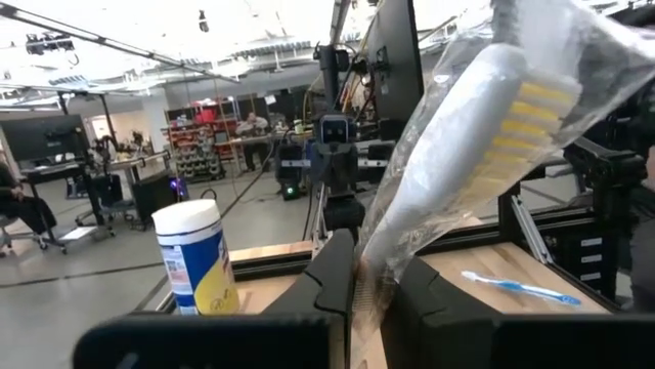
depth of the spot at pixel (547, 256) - 0.64 meters
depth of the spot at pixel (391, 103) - 1.24 meters
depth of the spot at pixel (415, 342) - 0.06 meters
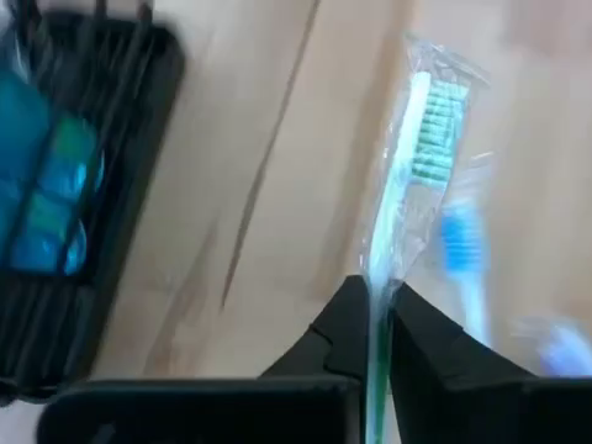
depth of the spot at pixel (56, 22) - 0.19 meters
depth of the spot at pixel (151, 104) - 0.17 meters
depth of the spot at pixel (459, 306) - 0.16 meters
